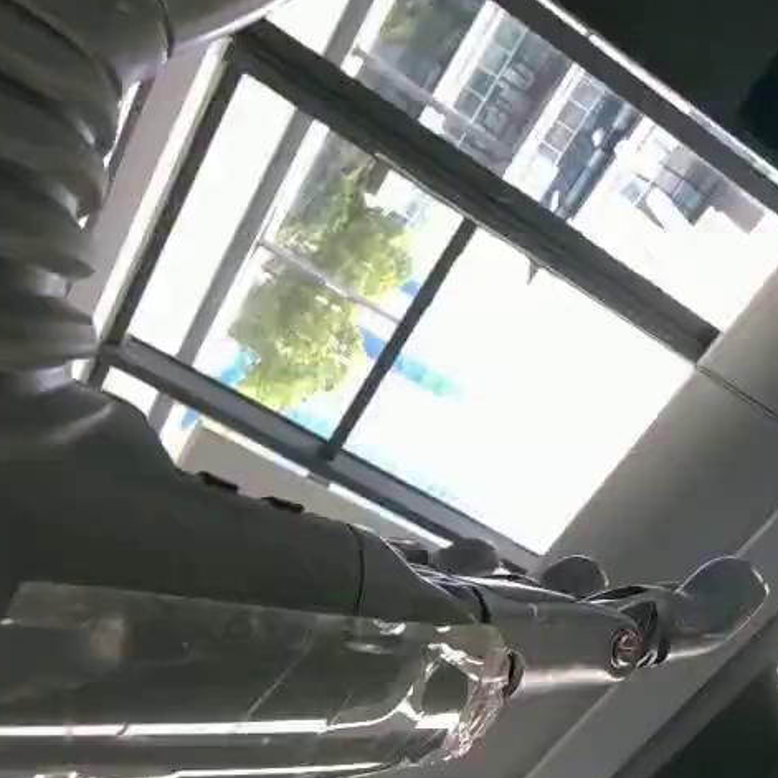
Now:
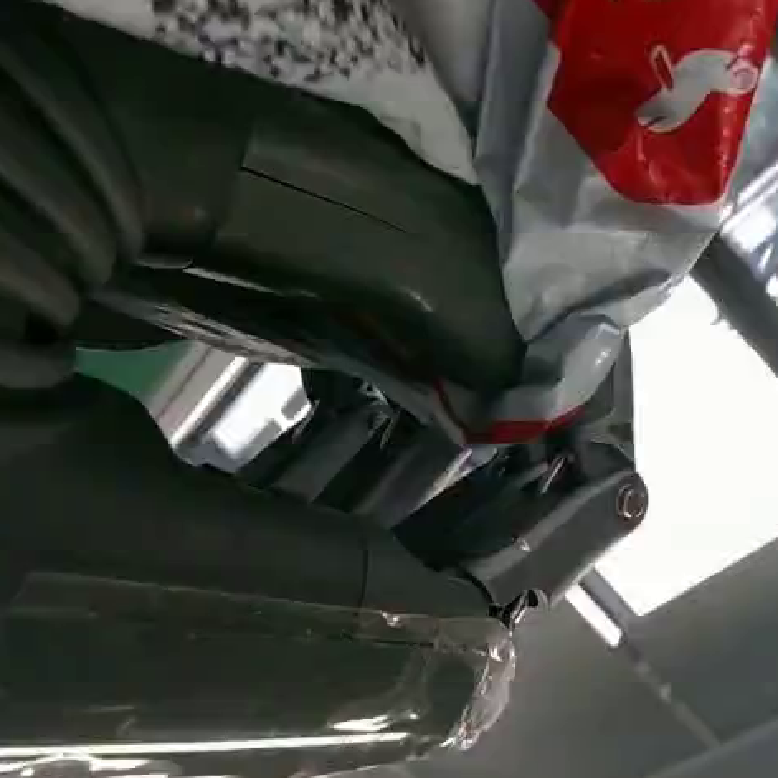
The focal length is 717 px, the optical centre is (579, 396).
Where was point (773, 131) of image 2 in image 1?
[526, 82]
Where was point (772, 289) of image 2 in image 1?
[570, 224]
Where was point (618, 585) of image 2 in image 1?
[520, 540]
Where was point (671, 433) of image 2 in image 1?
[522, 383]
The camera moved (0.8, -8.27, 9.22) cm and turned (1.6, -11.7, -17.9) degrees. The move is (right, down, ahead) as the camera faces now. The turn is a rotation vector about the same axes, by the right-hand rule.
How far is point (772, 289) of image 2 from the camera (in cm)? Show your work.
In image 1: (570, 224)
Lens distortion: small
Corrected for the turn = (570, 224) rotated by (-1.6, 11.7, 17.9) degrees = (767, 269)
Shift in y = 269 - 289 = -20 px
Pixels from centre = 269 - 396 = -127 px
Depth = (focal length * move down - pixels from centre * move ahead) / shift = (717 * (-8.27) - (-127) * 9.22) / (-20) = (-5929.59 - (-1170.94)) / (-20) = -4758.65 / (-20) = 237.9 cm
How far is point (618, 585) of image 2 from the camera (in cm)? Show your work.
In image 1: (520, 540)
Lens distortion: small
Corrected for the turn = (520, 540) rotated by (-1.6, 11.7, 17.9) degrees = (620, 558)
Shift in y = 558 - 585 = -27 px
Pixels from centre = 558 - 396 = 162 px
Depth = (focal length * move down - pixels from centre * move ahead) / shift = (717 * (-8.27) - 162 * 9.22) / (-27) = (-5929.59 - 1493.64) / (-27) = -7423.23 / (-27) = 274.9 cm
